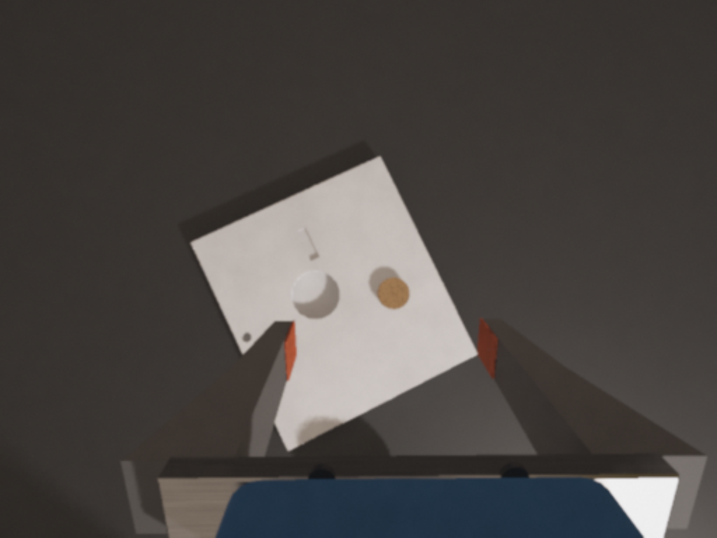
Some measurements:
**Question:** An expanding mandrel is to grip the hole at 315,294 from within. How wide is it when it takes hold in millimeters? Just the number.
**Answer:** 44

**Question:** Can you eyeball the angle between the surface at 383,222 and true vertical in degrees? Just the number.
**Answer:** 90

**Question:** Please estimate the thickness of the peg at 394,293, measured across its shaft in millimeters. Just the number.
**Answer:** 28

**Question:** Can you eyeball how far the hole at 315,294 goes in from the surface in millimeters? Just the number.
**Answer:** 11

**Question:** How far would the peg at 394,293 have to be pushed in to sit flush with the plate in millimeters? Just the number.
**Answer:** 7

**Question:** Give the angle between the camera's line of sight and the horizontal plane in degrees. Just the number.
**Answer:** 85

